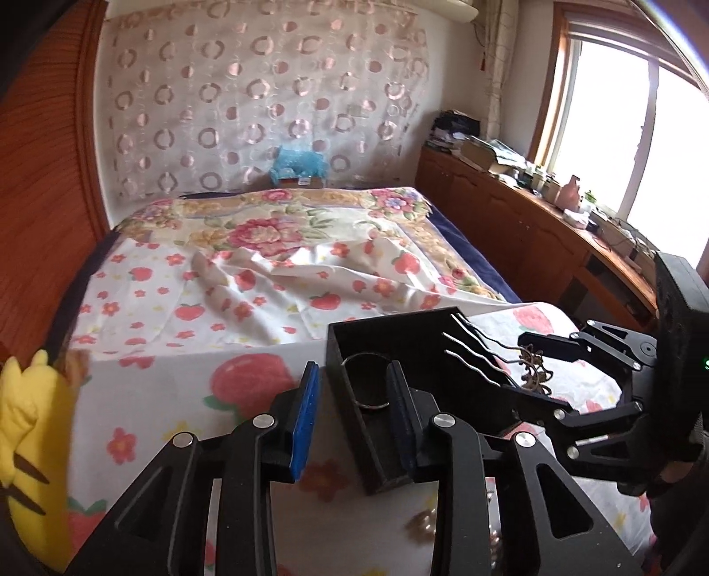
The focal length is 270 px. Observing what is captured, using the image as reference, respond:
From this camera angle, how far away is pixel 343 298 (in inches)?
27.68

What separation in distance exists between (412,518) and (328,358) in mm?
147

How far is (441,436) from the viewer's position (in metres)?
0.070

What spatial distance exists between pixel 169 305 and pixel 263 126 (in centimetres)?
147.8

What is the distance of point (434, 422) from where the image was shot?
7.5 centimetres

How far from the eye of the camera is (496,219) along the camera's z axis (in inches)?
55.46

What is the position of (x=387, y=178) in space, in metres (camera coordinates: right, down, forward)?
(0.263, -0.971, 1.996)

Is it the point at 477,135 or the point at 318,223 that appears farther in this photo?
the point at 477,135

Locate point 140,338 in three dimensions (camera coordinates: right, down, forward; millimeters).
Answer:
(-443, 77, 433)

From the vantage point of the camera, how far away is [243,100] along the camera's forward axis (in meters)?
1.280

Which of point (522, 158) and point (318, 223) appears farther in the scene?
point (522, 158)

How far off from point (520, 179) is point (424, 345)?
1736mm

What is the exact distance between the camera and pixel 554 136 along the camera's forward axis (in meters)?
1.256

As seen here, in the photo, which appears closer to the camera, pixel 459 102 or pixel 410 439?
pixel 410 439

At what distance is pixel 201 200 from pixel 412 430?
4.253 feet

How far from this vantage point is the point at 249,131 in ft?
4.763

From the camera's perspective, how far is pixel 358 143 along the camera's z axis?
1.736 meters
